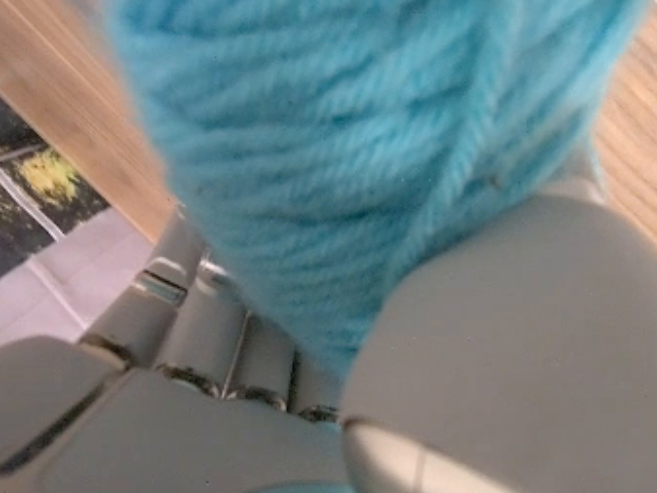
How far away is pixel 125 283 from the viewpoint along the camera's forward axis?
558mm

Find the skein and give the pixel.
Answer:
(361, 106)

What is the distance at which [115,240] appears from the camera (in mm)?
579

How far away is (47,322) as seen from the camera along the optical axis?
1.624 feet

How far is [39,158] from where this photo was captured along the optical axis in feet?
1.913

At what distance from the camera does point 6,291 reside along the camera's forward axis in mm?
491

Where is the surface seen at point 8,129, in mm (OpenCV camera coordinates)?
(-438, -145, 593)

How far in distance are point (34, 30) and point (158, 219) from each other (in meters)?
0.215

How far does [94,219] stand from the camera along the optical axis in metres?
0.579

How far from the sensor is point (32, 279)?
20.01 inches

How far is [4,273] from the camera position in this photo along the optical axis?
1.630ft

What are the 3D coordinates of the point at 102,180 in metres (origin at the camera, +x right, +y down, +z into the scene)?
(-0.299, -0.078, 0.571)

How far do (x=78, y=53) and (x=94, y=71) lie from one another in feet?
0.070
